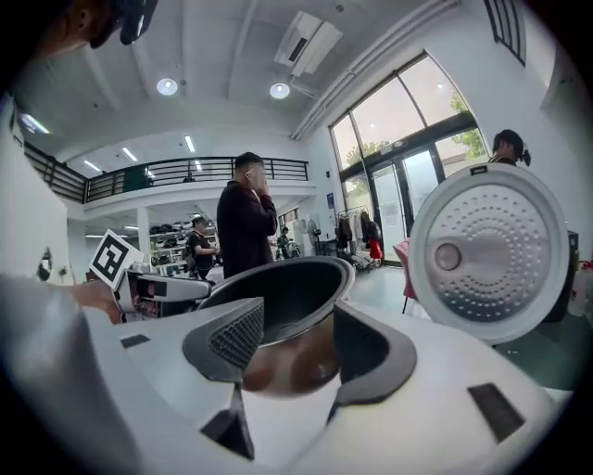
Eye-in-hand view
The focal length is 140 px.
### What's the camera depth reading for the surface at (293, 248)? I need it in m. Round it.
roughly 4.2 meters

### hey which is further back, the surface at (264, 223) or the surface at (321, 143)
the surface at (321, 143)

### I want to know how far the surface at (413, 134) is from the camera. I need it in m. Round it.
roughly 1.9 meters

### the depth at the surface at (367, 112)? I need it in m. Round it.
roughly 2.8 meters

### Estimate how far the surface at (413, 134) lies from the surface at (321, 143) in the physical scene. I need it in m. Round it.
roughly 2.9 meters

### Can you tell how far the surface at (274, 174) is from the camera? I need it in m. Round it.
roughly 4.5 meters

